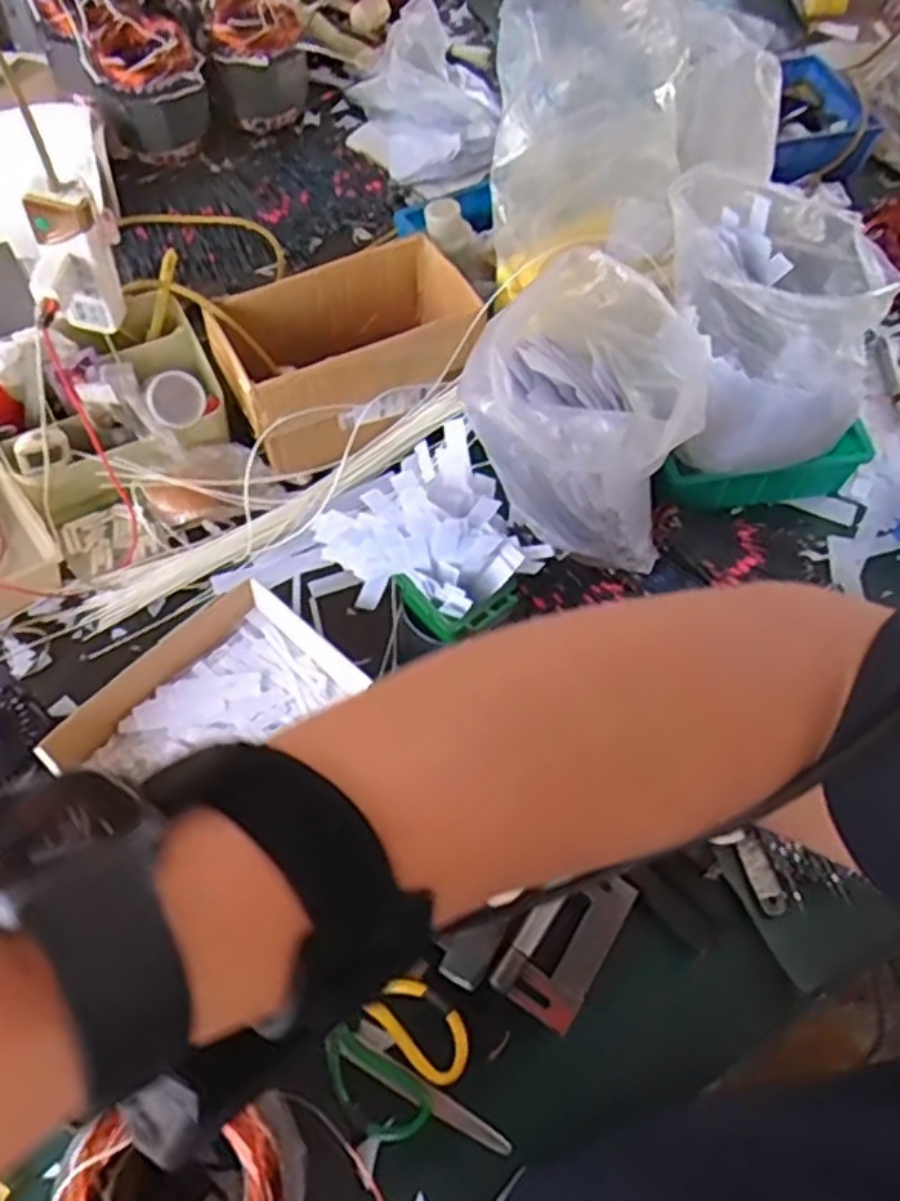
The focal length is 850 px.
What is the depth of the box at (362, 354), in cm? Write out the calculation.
Endpoints: (238, 406), (469, 284)
True size ≈ 29.7 cm
Size in the image = √((469 − 238)² + (406 − 284)²) = 261 px
Distance from the camera = focal length × true size ÷ size in the image = 850 × 29.7 ÷ 261 = 96.7 cm
